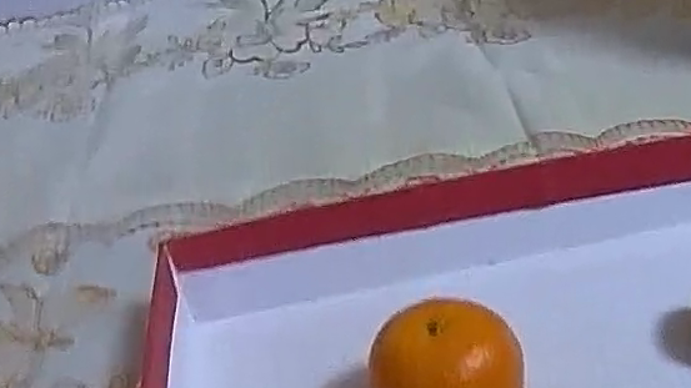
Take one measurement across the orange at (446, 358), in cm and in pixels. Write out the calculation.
Physical size ~ 4.2 cm
Edge pixels: (368, 365), (522, 352)
Size in pixels = sqrt((522 - 368)**2 + (365 - 352)**2) = 155 px
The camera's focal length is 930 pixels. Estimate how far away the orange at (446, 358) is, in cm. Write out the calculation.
Distance from the camera = focal length * physical size / size in pixels = 930 * 4.2 / 155 = 25.2 cm
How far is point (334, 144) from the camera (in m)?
0.423
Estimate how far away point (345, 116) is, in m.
0.444
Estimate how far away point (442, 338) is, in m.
0.251
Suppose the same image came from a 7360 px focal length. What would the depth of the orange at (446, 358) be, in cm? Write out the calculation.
Distance from the camera = focal length * physical size / size in pixels = 7360 * 4.2 / 155 = 199.4 cm
